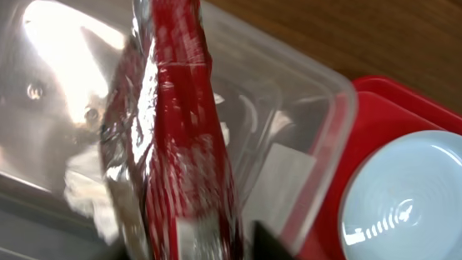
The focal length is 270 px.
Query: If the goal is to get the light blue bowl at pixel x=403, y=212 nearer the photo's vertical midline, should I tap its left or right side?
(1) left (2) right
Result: (2) right
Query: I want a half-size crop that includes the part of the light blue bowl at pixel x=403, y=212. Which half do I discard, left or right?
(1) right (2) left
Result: (2) left
